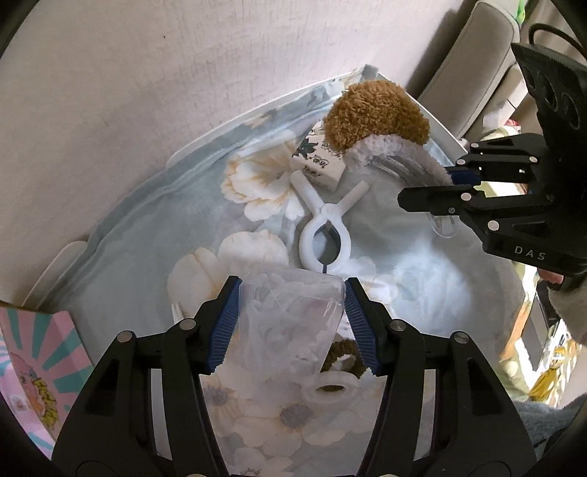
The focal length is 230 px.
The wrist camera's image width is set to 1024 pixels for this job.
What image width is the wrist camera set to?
The wrist camera is set to a width of 1024 pixels.
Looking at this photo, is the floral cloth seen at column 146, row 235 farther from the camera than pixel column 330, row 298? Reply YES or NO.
YES
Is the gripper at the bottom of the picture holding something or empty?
It is closed around a white, mesh-textured roll.
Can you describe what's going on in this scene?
Two black robotic grippers are working over a grey surface with a pattern of large pale flowers. One holds a white textured roll near the bottom, while the other, on the right, reaches toward a fuzzy brown item. A small patterned box and a white looped plastic piece lie nearby.
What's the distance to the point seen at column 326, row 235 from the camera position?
approx. 179 millimeters
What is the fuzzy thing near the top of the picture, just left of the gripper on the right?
A brown, fluffy roller-like object
